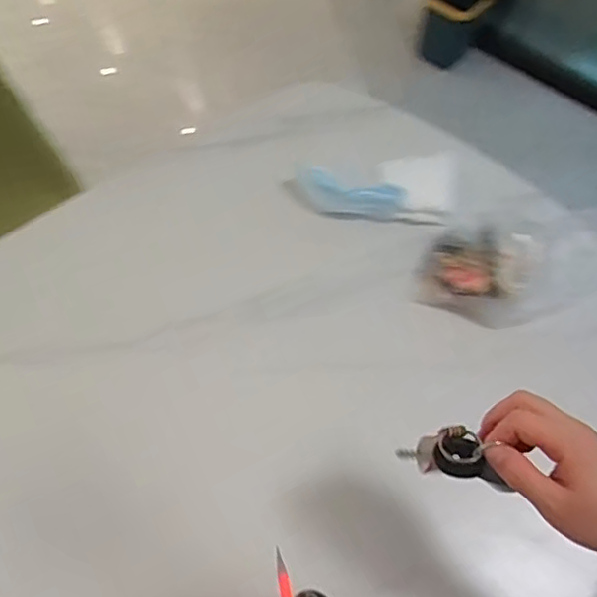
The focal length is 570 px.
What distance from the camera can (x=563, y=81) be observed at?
238.9 cm

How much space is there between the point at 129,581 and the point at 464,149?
732mm

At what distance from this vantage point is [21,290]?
70.9cm

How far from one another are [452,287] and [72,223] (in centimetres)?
51.4

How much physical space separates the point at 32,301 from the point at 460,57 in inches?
93.56

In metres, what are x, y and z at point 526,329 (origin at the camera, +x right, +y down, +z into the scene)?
(0.267, 0.036, 0.662)

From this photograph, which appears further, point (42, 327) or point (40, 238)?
point (40, 238)

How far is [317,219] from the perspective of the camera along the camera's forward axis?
0.776 meters

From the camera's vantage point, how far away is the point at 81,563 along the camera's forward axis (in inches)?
21.07

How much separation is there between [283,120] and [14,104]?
58.2cm

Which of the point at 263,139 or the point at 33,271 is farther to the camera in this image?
the point at 263,139

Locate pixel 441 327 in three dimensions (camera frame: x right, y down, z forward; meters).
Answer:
(0.181, 0.037, 0.713)

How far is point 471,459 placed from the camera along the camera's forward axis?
0.398 metres

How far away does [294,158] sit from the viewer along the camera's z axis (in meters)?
0.868

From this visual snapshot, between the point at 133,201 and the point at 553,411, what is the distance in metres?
0.608

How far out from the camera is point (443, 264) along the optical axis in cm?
71.1

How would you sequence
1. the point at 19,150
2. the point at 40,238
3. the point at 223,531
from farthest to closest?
the point at 19,150 → the point at 40,238 → the point at 223,531

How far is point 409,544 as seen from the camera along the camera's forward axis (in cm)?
57.8

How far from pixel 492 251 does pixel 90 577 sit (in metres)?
0.563

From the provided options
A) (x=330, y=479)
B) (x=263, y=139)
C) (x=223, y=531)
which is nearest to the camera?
(x=223, y=531)

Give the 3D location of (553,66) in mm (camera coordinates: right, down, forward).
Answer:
(1092, -995, 2428)

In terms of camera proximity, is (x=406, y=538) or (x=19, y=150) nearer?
(x=406, y=538)

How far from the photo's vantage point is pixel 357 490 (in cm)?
59.4
